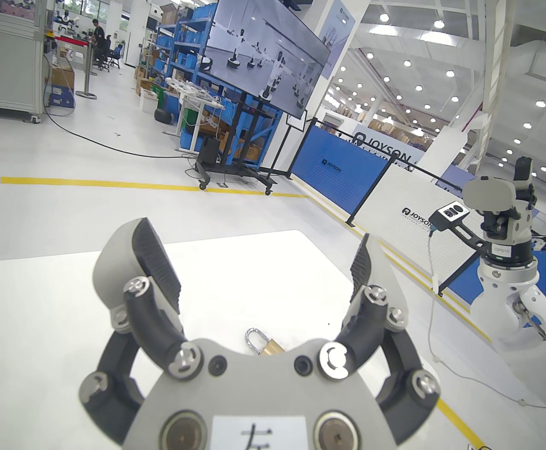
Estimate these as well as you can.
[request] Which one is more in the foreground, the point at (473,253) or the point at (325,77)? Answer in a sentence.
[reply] Of the point at (473,253) and the point at (325,77), the shallower in depth is the point at (473,253).
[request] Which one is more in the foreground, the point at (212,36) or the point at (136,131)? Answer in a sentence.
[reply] Of the point at (212,36) and the point at (136,131), the shallower in depth is the point at (212,36).
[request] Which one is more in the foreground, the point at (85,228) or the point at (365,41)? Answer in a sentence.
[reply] Of the point at (85,228) and the point at (365,41), the shallower in depth is the point at (85,228).
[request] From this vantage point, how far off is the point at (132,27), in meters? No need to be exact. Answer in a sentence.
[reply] The camera's distance to the point at (132,27) comes out to 5.3 m.
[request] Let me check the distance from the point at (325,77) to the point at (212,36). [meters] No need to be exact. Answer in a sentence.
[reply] A straight line from the point at (325,77) to the point at (212,36) would be 2.0 m long.
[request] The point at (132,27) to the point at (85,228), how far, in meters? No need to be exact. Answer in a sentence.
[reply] The real-world distance between the point at (132,27) and the point at (85,228) is approximately 7.5 m.
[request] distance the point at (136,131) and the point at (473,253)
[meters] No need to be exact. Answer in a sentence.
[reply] The estimated distance from the point at (473,253) to the point at (136,131) is 4.5 m.
